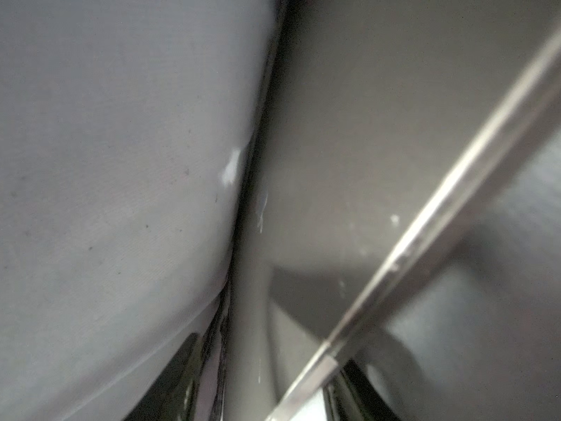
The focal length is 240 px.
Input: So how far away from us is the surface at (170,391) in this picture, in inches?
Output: 2.5 inches
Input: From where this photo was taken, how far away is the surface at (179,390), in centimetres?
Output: 7.0 centimetres
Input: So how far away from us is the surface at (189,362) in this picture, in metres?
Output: 0.079 metres
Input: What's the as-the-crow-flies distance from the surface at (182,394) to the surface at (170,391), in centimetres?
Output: 1.1 centimetres
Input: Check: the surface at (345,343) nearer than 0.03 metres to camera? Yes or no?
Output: no
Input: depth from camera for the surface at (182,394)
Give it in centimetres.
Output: 7.3 centimetres
